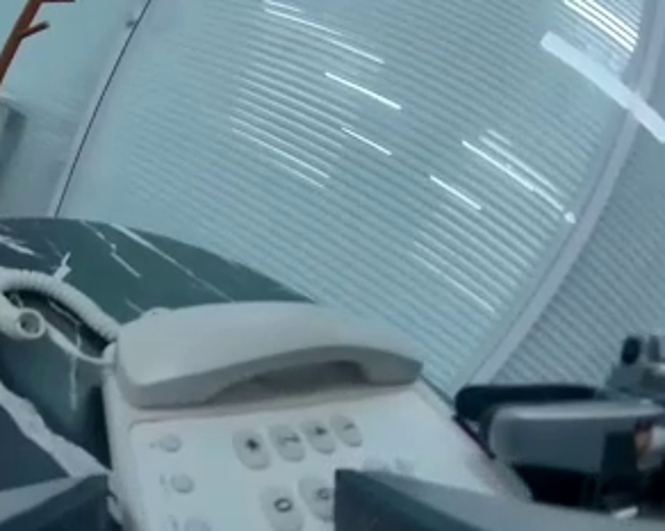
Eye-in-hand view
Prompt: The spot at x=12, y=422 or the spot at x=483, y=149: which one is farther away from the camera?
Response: The spot at x=483, y=149

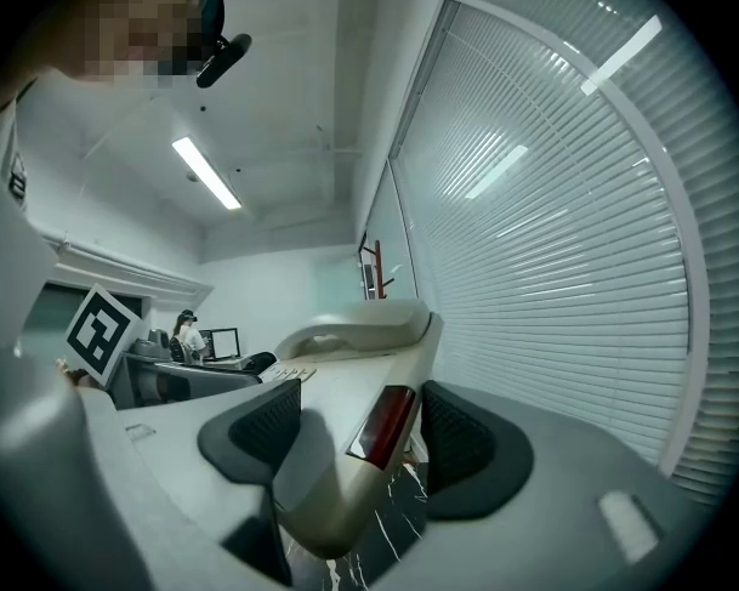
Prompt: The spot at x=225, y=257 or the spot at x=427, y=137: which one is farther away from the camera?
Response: The spot at x=225, y=257

